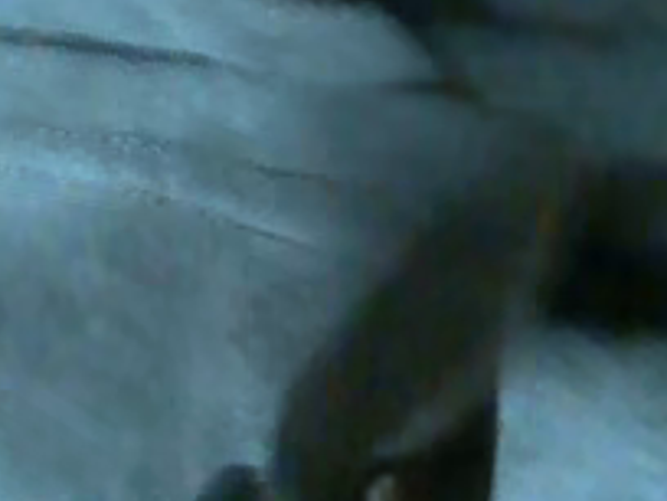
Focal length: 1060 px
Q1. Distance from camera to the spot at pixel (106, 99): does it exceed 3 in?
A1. Yes.

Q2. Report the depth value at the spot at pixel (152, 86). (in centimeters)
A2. Approximately 15.9 cm.

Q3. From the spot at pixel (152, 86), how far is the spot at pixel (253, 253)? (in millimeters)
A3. Approximately 30 mm.

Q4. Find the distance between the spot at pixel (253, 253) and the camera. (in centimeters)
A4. Approximately 16.7 cm.

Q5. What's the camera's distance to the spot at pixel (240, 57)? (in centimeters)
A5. Approximately 14.9 cm.

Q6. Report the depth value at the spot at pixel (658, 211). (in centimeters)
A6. Approximately 14.2 cm.

